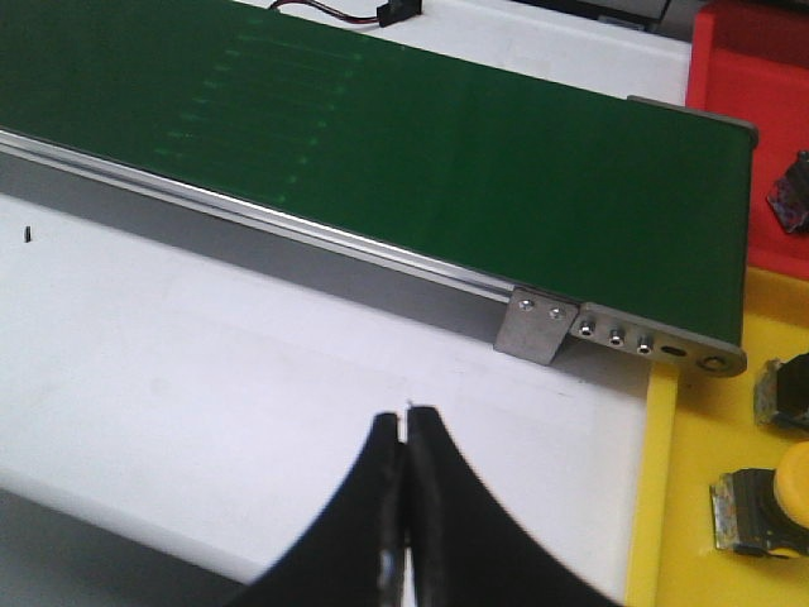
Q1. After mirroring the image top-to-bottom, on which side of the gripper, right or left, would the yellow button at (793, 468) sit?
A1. right

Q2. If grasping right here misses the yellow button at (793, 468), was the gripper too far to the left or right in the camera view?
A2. left

